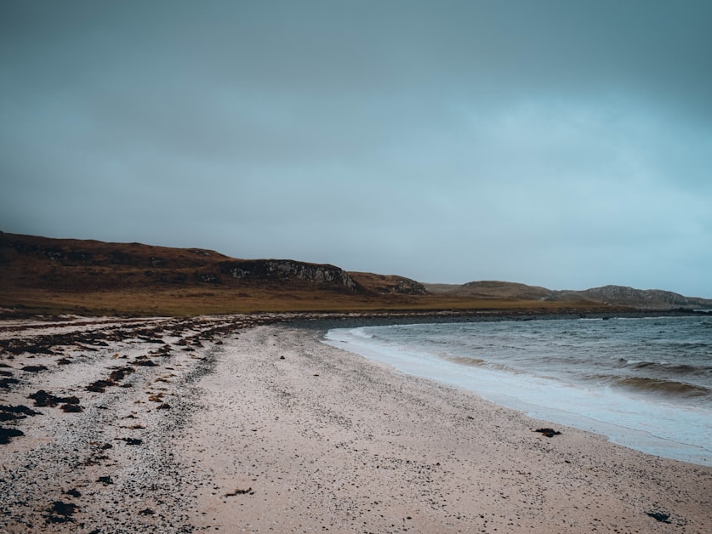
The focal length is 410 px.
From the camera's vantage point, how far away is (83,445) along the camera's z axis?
316 inches

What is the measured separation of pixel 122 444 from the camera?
27.2 feet

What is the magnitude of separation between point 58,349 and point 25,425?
12.8 m

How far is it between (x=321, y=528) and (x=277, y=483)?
1625 millimetres

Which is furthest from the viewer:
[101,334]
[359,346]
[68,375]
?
[359,346]

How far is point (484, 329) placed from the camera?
5961cm

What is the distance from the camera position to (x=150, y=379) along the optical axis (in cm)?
1509

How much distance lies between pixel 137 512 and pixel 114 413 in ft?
18.3

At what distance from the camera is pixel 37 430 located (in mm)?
8545

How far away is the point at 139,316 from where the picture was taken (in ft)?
170

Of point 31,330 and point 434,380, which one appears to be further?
point 31,330

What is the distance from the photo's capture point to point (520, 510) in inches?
256

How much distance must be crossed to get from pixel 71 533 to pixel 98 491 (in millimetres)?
1207

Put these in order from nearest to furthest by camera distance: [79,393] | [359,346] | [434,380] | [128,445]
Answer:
[128,445] < [79,393] < [434,380] < [359,346]

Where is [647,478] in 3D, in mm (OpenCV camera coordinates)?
(5794, 4207, 7959)

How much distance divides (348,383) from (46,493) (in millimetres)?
11890

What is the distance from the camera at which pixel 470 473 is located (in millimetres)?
7956

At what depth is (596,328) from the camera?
62.0 metres

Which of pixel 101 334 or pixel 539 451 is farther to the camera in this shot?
pixel 101 334

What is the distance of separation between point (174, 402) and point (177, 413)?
1.24m

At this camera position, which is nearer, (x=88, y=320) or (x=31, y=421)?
(x=31, y=421)

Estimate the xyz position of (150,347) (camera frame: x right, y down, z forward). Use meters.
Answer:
(-12.06, 4.79, 24.22)

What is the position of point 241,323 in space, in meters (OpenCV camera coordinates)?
(-15.33, 7.70, 54.83)
